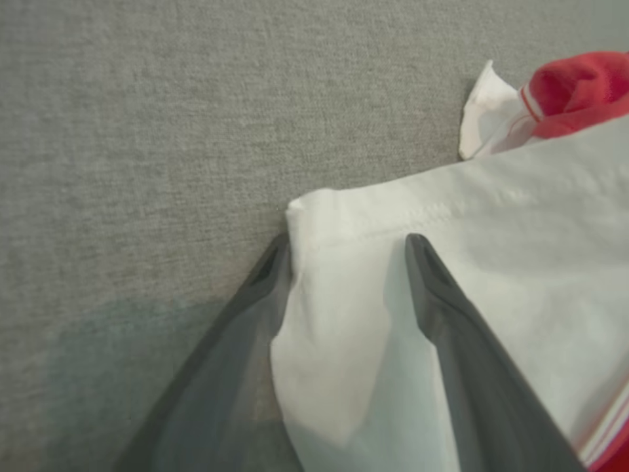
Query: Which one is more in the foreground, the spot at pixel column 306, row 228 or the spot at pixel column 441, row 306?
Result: spot at pixel column 441, row 306
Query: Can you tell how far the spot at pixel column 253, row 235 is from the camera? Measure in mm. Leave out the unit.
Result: 93
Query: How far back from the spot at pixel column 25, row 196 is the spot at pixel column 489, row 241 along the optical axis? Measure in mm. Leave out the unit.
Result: 22
